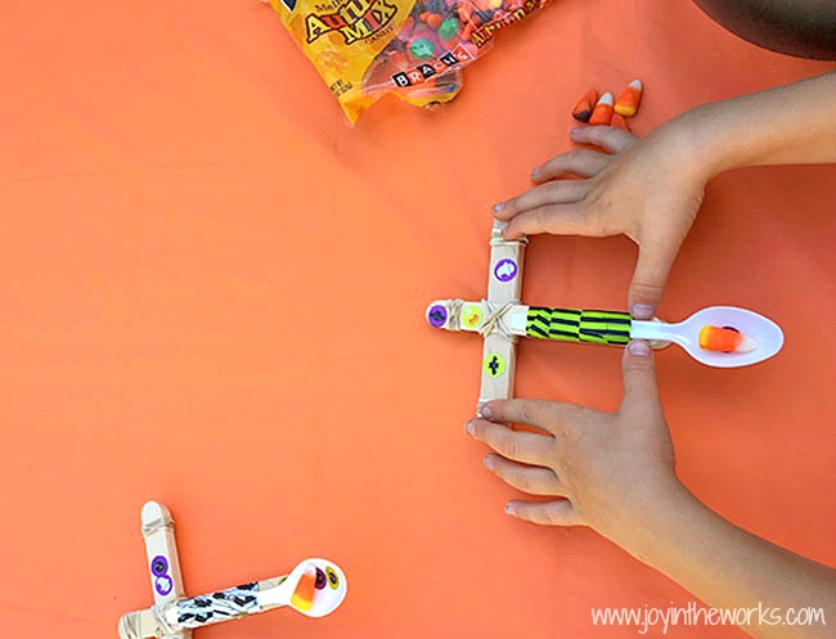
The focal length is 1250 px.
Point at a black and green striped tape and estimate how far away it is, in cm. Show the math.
Position in the image: (579, 325)
Opposite edges: (526, 322), (629, 329)
Apparent size = √((629 - 526)² + (329 - 322)²) = 103 px
Actual size ≈ 5.6 cm
Depth = focal length · actual size / apparent size = 1250 · 5.6 / 103 = 68.0 cm
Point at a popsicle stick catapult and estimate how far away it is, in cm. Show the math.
Position in the image: (589, 327)
Opposite edges: (427, 311), (782, 342)
Apparent size = √((782 - 427)² + (342 - 311)²) = 356 px
Actual size ≈ 19.4 cm
Depth = focal length · actual size / apparent size = 1250 · 19.4 / 356 = 68.1 cm
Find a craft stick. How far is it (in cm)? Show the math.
Position in the image: (538, 323)
Opposite edges: (427, 313), (666, 343)
Apparent size = √((666 - 427)² + (343 - 313)²) = 241 px
Actual size ≈ 13.2 cm
Depth = focal length · actual size / apparent size = 1250 · 13.2 / 241 = 68.5 cm
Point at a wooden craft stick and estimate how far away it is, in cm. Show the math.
Position in the image: (494, 306)
Opposite edges: (494, 399), (504, 224)
Apparent size = √((504 - 494)² + (399 - 224)²) = 175 px
Actual size ≈ 10.1 cm
Depth = focal length · actual size / apparent size = 1250 · 10.1 / 175 = 72.1 cm
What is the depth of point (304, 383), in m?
0.764
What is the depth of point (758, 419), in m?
0.678
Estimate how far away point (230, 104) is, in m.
0.810
